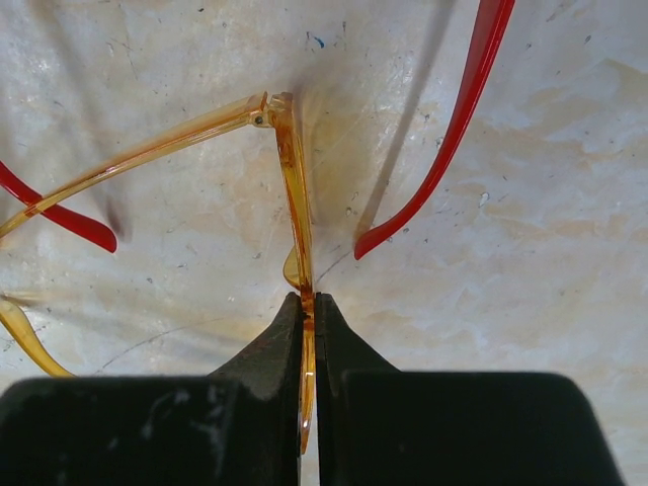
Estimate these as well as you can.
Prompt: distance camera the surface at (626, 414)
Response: Approximately 22.9 centimeters.

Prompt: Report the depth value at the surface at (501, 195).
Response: Approximately 15.2 centimeters.

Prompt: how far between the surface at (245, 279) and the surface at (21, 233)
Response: Approximately 9.2 centimeters.

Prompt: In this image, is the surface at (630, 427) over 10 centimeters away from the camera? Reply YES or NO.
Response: YES.

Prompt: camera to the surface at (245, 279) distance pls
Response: Approximately 17.3 centimeters.

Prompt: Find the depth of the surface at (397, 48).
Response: Approximately 12.3 centimeters.

